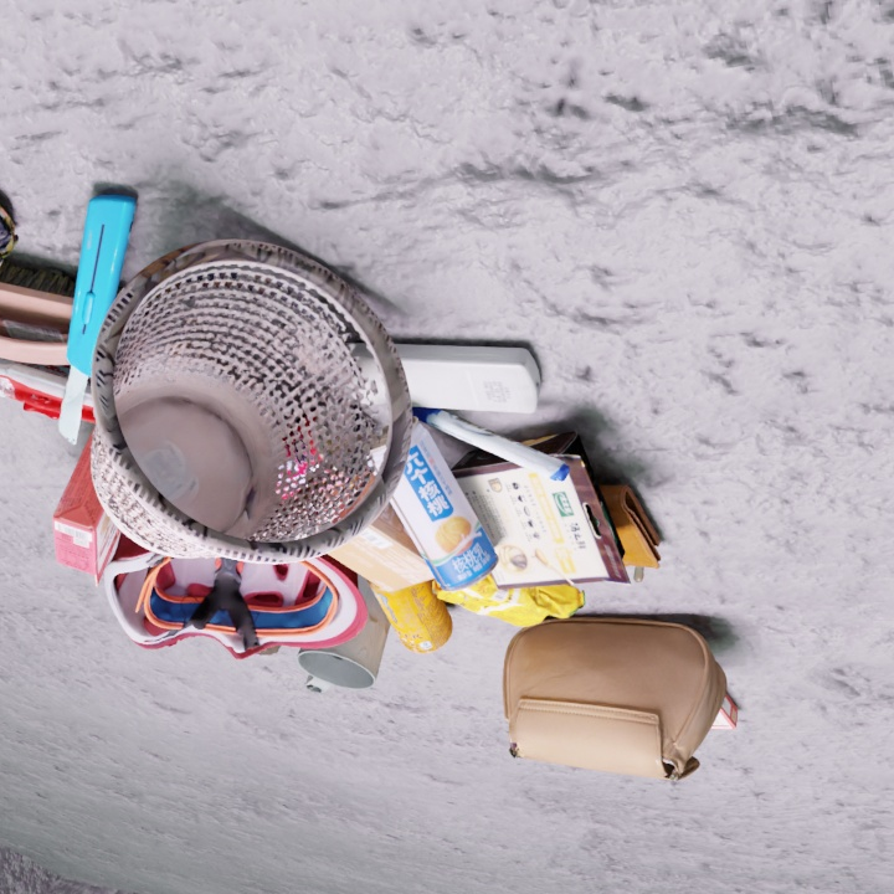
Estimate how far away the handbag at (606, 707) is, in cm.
107.7
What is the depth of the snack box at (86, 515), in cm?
110.2
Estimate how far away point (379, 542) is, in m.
0.927
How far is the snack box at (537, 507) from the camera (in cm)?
89.6
